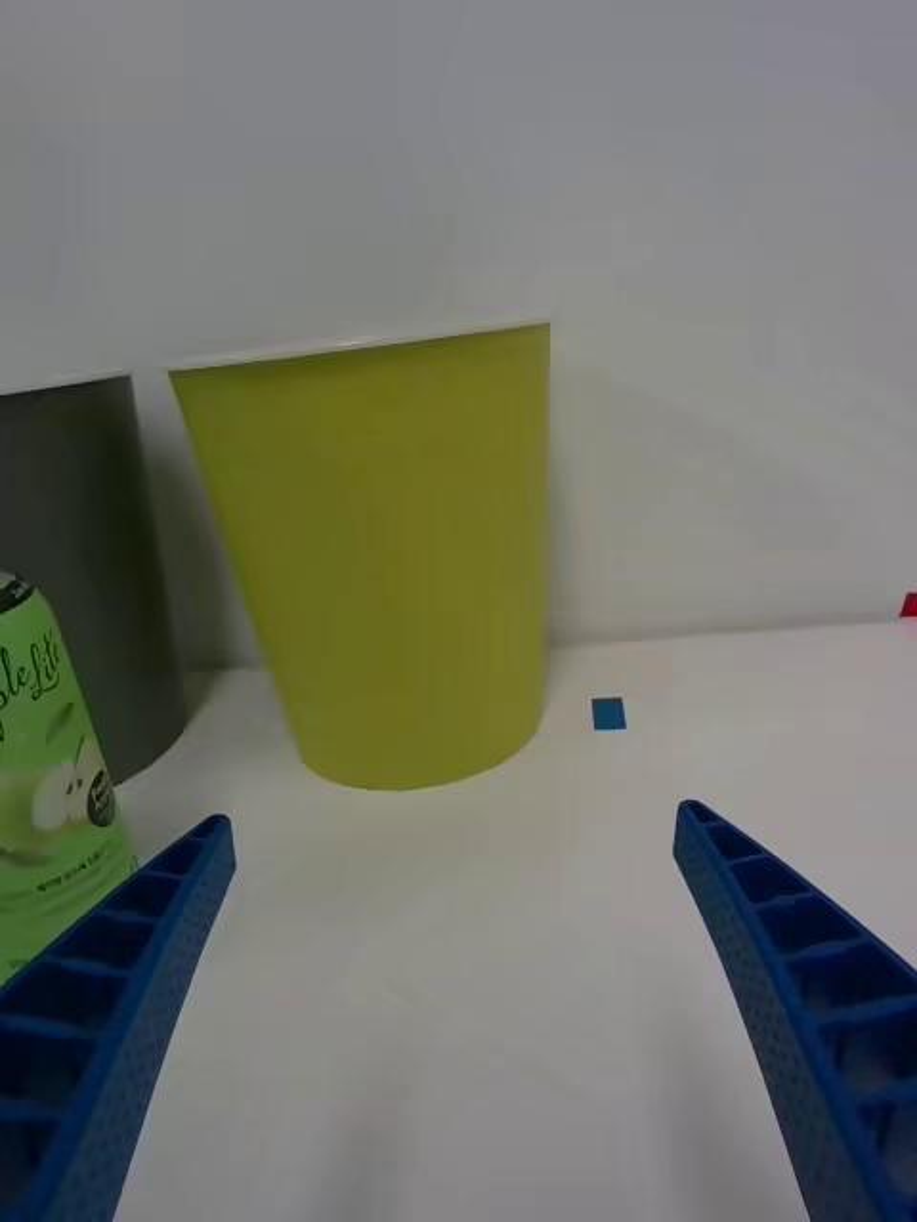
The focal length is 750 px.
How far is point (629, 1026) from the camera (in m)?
0.26
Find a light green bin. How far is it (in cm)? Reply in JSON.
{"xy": [392, 556], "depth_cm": 35.1}
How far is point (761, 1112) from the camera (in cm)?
23.2
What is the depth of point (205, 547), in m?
0.55
